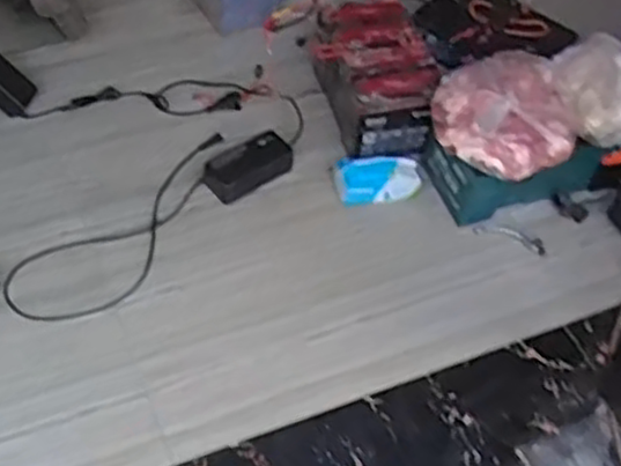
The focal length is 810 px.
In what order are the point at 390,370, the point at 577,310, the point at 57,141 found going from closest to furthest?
1. the point at 390,370
2. the point at 577,310
3. the point at 57,141

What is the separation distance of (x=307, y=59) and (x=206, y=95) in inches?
10.17

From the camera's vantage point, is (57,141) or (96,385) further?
(57,141)

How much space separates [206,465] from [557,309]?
2.429 ft

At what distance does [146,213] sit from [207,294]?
231 mm

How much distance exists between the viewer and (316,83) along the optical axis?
1.89 meters

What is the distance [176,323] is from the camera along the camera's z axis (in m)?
1.41

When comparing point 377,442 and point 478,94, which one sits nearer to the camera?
point 377,442

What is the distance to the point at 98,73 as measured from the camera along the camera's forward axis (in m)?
1.80

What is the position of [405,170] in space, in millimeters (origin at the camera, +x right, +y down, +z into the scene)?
(185, -120, 1630)

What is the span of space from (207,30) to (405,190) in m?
0.70

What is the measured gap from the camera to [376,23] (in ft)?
5.75

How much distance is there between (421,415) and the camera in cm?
135.6

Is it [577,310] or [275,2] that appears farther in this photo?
[275,2]

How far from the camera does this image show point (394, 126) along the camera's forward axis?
1694 millimetres

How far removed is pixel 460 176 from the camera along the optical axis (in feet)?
5.36

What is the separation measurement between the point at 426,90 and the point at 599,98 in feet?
1.03

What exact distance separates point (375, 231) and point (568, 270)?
1.291 feet

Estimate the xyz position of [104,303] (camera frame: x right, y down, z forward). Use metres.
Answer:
(-0.367, 0.126, 1.426)

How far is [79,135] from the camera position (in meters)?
1.75

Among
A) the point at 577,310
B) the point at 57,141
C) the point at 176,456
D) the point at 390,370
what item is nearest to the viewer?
the point at 176,456

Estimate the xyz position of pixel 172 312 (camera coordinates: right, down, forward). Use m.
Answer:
(-0.245, 0.142, 1.426)

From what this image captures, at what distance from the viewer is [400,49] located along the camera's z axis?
1687 mm
